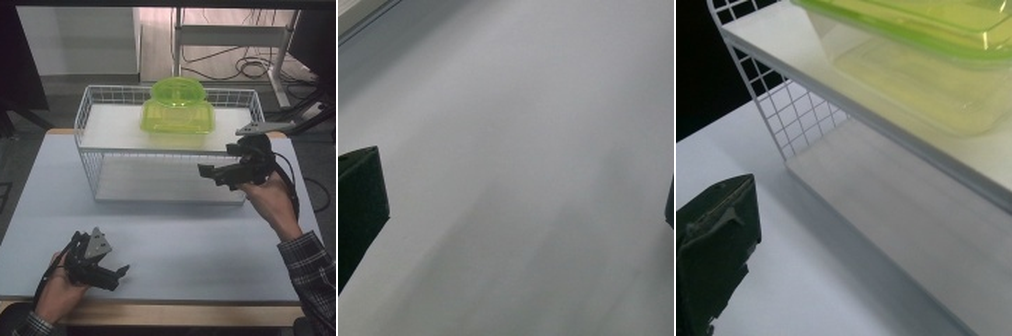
Operator: From this vantage point, how far off is the spot at (766, 119)?
Robot: 14.9 in
Operator: Could you estimate how far the spot at (885, 113) is from the camera?
Robot: 6.5 in
Operator: The spot at (746, 236) is how far from the camera?
Robot: 3.4 in
